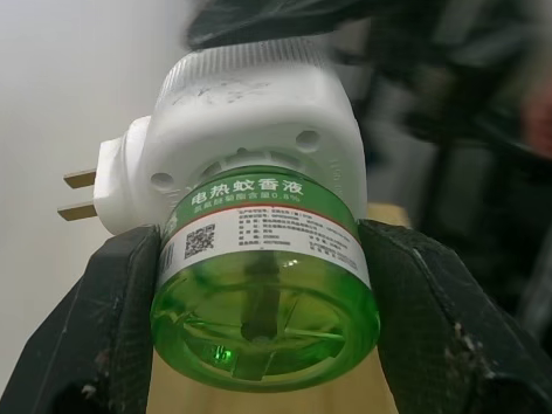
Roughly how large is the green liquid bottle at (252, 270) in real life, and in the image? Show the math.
Physical size ~ 4.5 cm
Edge pixels: (229, 172), (281, 390)
Size in pixels = sqrt((281 - 229)**2 + (390 - 172)**2) = 224 px
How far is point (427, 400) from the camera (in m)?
0.067
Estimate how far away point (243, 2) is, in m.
0.104
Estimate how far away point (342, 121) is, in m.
0.096
